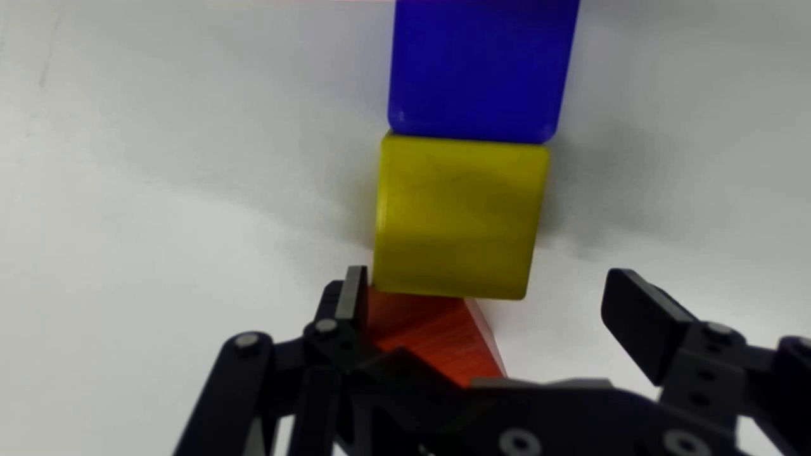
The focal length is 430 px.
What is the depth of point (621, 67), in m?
0.17
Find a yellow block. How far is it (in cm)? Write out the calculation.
Position in the image: (460, 187)
Endpoints: (377, 211), (536, 224)
Size in pixels = √((536 - 377)² + (224 - 211)²) = 160 px
Physical size ≈ 4.8 cm
Distance = focal length · physical size / size in pixels = 430 · 4.8 / 160 = 12.9 cm
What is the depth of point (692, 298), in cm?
19.1
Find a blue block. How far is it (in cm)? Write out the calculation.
Position in the image: (479, 52)
Endpoints: (392, 61), (565, 72)
Size in pixels = √((565 - 392)² + (72 - 61)²) = 173 px
Physical size ≈ 4.8 cm
Distance = focal length · physical size / size in pixels = 430 · 4.8 / 173 = 11.9 cm
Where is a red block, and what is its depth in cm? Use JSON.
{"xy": [434, 325], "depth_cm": 14.8}
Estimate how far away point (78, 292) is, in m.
0.20
